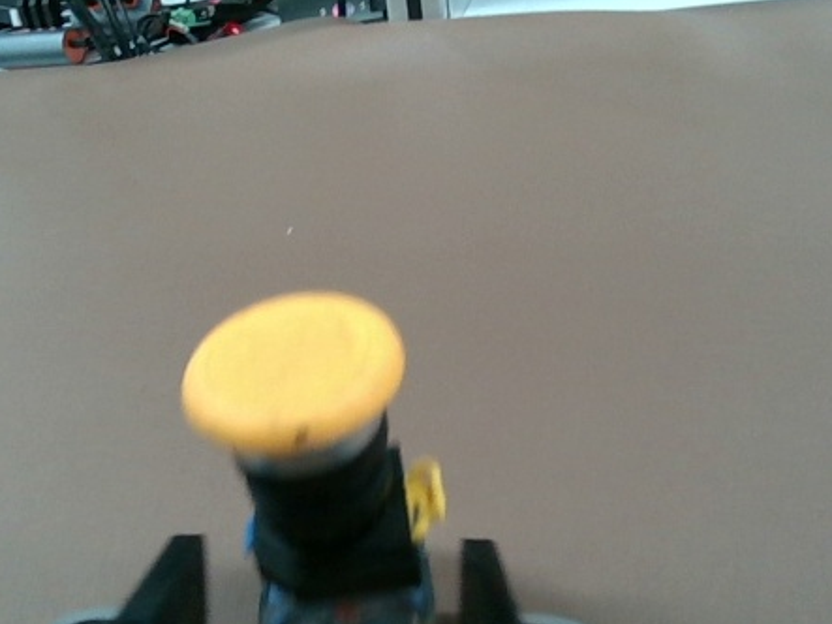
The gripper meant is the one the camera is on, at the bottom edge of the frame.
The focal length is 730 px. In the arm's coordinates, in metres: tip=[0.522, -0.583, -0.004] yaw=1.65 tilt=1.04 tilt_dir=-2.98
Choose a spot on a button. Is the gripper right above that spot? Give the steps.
Button: at (293, 369)
Spot straight below the gripper: (332, 603)
Gap right in the image ≈ 0.006 m (as if seen from straight overhead; perspective puts the point's pixel left of the landing spot)
Gap up in the image ≈ -0.001 m
Image right, in the arm's axes = (cos(yaw), sin(yaw)) = (cos(1.65), sin(1.65)) = (-0.079, 0.997)
Image up, in the arm's axes = (-sin(yaw), cos(yaw)) = (-0.997, -0.079)
Move = gap right × image right + gap up × image up = 0.006 × (-0.079, 0.997) + (-0.001) × (-0.997, -0.079) = (0.001, 0.006) m
Target = tip + move = (0.522, -0.583) + (0.001, 0.006) = (0.523, -0.577) m
Length of the move = √(0.001² + 0.006²) = 0.006 m
Lined up (within 0.02 m)? 0.006 < 0.02, so yes
